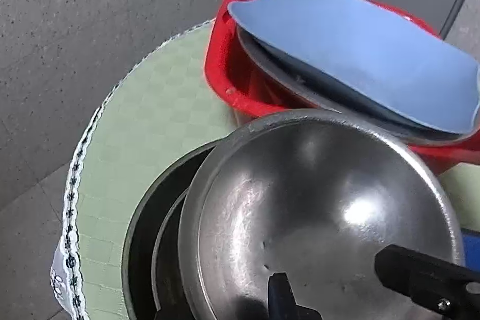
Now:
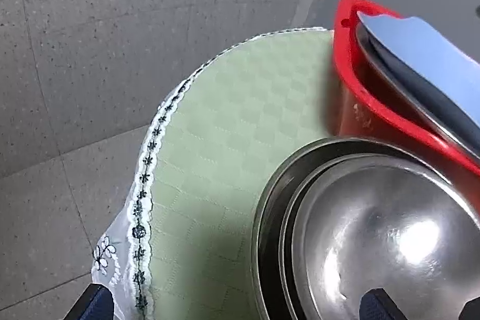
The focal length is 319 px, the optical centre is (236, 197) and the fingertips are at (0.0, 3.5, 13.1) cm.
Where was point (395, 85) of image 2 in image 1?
[272, 72]
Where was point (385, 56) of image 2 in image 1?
[258, 46]
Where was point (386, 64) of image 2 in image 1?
[264, 50]
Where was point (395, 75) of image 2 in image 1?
[272, 62]
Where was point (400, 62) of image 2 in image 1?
[274, 48]
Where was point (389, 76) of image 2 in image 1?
[265, 64]
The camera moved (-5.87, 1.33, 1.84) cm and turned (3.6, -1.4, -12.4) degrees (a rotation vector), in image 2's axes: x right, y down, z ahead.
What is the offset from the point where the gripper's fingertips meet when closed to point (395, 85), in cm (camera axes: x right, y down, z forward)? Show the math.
In image 1: (272, 72)
Lens distortion: too large to triangulate
Depth ≈ 18.3 cm
Right of the camera ≈ 10.6 cm
Down from the camera ≈ -7.4 cm
Offset = (right, down, depth) − fingertips = (10.6, -7.4, 18.3) − (0.0, 3.5, 13.1) = (10.6, -10.9, 5.2) cm
Between the fingers? no
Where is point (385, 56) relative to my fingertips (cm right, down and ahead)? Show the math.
In image 1: (258, 46)
Lens distortion: too large to triangulate
Depth ≈ 18.6 cm
Right of the camera ≈ 10.2 cm
Down from the camera ≈ -9.7 cm
Offset = (right, down, depth) − fingertips = (10.2, -9.7, 18.6) − (0.0, 3.5, 13.1) = (10.2, -13.2, 5.5) cm
Between the fingers? no
